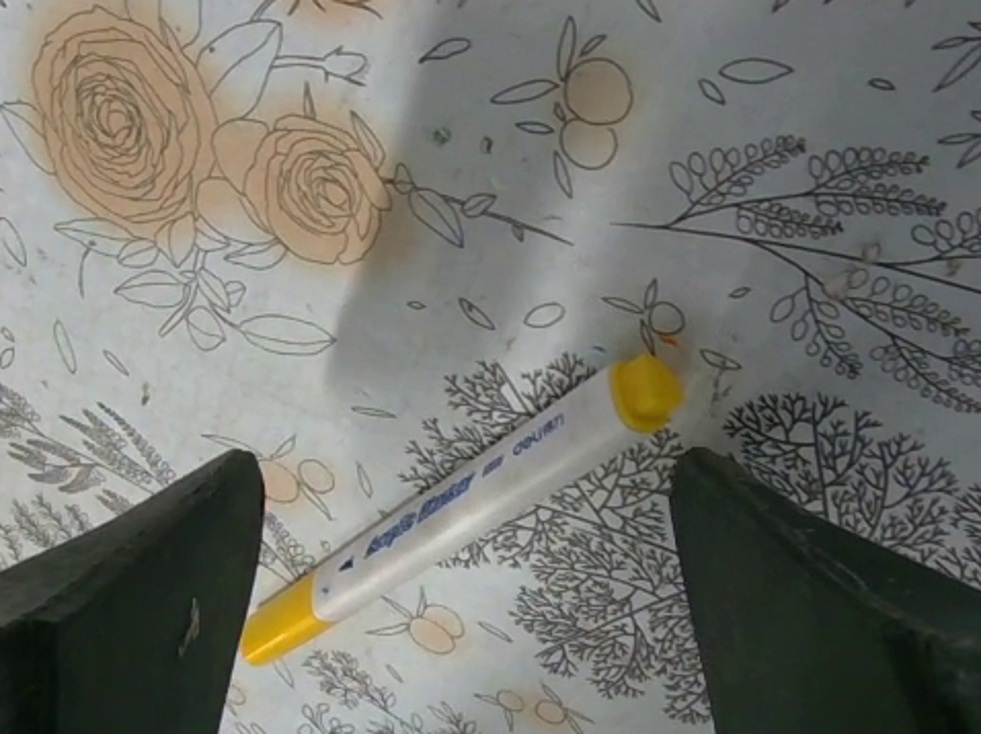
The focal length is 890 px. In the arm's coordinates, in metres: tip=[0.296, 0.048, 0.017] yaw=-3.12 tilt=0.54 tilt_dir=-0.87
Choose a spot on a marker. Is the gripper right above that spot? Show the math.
Marker: pixel (622, 404)
Where the gripper would land: (489, 432)
Offset right in the image ≈ 0.024 m
Offset up in the image ≈ 0.014 m
Image right, in the arm's axes = (cos(yaw), sin(yaw)) = (cos(-3.12), sin(-3.12)) = (-1.000, -0.022)
Image up, in the arm's axes = (-sin(yaw), cos(yaw)) = (0.022, -1.000)
Move = offset right × image right + offset up × image up = 0.024 × (-1.000, -0.022) + 0.014 × (0.022, -1.000) = (-0.024, -0.015) m
New position = tip + move = (0.296, 0.048) + (-0.024, -0.015) = (0.272, 0.033) m
Distance to move = √((-0.024)² + (-0.015)²) = 0.028 m
Lined up (within 0.02 m)? 0.028 ≥ 0.02, so no
